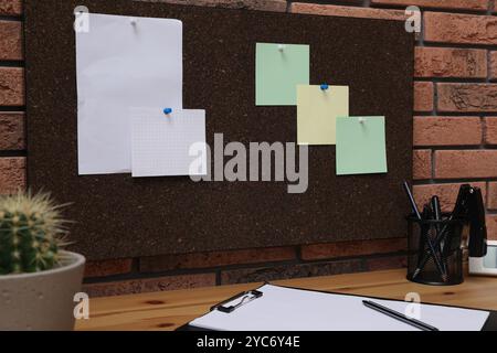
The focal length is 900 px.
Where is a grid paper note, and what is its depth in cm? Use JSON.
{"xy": [168, 142], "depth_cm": 115.3}
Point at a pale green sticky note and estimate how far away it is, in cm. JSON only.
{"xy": [279, 73], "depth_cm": 120.1}
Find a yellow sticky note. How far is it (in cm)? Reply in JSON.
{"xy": [320, 113], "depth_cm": 122.6}
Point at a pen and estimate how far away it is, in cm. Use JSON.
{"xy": [399, 316], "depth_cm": 100.1}
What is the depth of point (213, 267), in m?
1.208
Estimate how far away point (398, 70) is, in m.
1.265
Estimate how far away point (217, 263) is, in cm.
120.8
